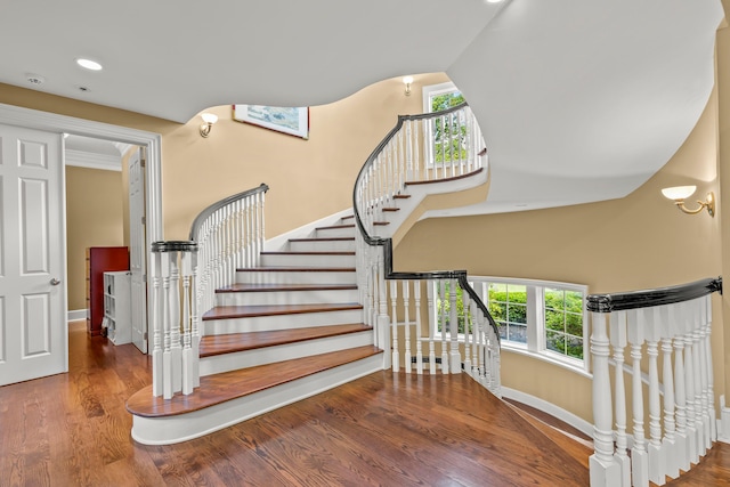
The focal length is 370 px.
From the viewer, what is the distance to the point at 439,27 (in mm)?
2129

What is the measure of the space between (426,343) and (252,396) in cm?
404

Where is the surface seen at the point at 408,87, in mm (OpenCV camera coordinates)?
(776, -2760, 6574)

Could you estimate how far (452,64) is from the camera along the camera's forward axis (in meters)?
2.47

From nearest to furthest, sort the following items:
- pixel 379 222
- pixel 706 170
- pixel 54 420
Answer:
pixel 54 420, pixel 706 170, pixel 379 222

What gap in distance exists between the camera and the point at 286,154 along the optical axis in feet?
16.1

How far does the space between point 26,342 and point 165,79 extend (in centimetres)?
244

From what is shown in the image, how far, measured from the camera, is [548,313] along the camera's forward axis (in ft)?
16.5

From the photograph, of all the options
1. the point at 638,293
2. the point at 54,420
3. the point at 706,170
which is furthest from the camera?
the point at 706,170

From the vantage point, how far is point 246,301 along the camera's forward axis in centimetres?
342

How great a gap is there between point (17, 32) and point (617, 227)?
511 cm

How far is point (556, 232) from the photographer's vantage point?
4691 millimetres

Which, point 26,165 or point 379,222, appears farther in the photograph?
point 379,222

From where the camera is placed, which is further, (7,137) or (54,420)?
(7,137)

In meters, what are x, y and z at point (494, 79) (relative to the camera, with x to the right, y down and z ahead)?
(0.84, -1.07, 2.42)

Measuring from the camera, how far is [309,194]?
5.23 m

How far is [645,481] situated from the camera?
1493 millimetres

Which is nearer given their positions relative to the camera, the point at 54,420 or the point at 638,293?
the point at 638,293

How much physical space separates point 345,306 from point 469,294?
3.61 ft

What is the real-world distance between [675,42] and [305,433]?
2.92m

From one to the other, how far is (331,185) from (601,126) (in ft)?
12.0

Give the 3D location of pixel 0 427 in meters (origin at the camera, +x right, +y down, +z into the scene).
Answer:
(-2.15, 1.08, 2.20)

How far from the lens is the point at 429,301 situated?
3.11m
